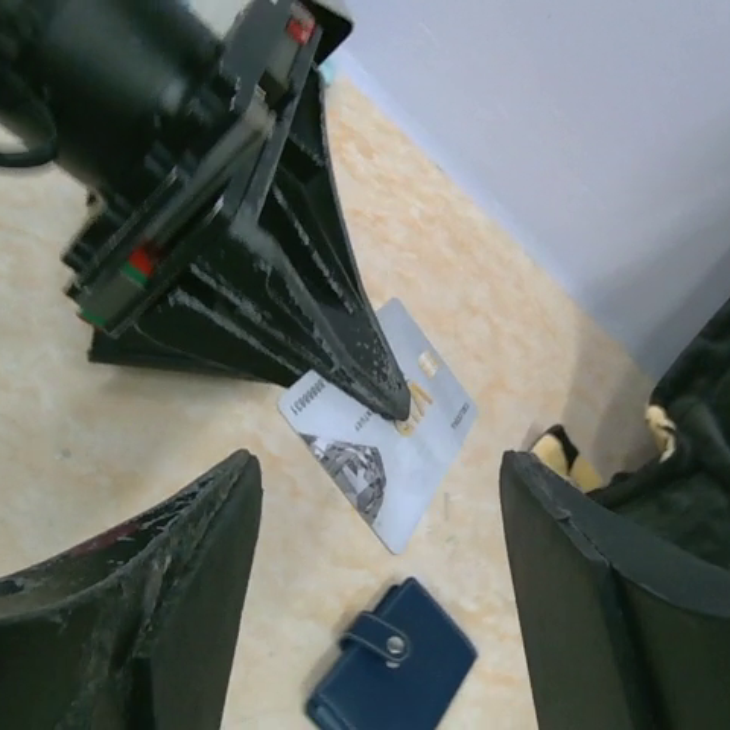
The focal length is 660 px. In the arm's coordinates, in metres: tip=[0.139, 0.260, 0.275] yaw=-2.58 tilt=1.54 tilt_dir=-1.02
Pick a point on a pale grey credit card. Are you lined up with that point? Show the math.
Pale grey credit card: pixel (384, 457)
Where the gripper would land, going straight down: (95, 690)
Gap right in the picture ≈ 0.020 m
Gap up in the picture ≈ 0.023 m
Picture right, in the arm's axes = (cos(yaw), sin(yaw)) = (cos(-2.58), sin(-2.58)) = (-0.846, -0.533)
Picture up, in the arm's axes = (-sin(yaw), cos(yaw)) = (0.533, -0.846)
Move = gap right · picture right + gap up · picture up = 0.020 · (-0.846, -0.533) + 0.023 · (0.533, -0.846) = (-0.005, -0.030) m
Target = tip + move = (0.139, 0.260) + (-0.005, -0.030) = (0.134, 0.230) m
Length of the move = √((-0.005)² + (-0.030)²) = 0.030 m
Lined up (within 0.02 m)? 0.030 ≥ 0.02, so no
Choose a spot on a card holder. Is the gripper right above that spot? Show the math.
Card holder: pixel (388, 685)
Where the gripper would land, going straight down: (95, 690)
Gap right in the picture ≈ 0.160 m
Gap up in the picture ≈ 0.019 m
Picture right, in the arm's axes = (cos(yaw), sin(yaw)) = (cos(-2.58), sin(-2.58)) = (-0.846, -0.533)
Picture up, in the arm's axes = (-sin(yaw), cos(yaw)) = (0.533, -0.846)
Move = gap right · picture right + gap up · picture up = 0.160 · (-0.846, -0.533) + 0.019 · (0.533, -0.846) = (-0.125, -0.101) m
Target = tip + move = (0.139, 0.260) + (-0.125, -0.101) = (0.014, 0.159) m
Length of the move = √((-0.125)² + (-0.101)²) = 0.161 m
Lined up (within 0.02 m)? 0.161 ≥ 0.02, so no
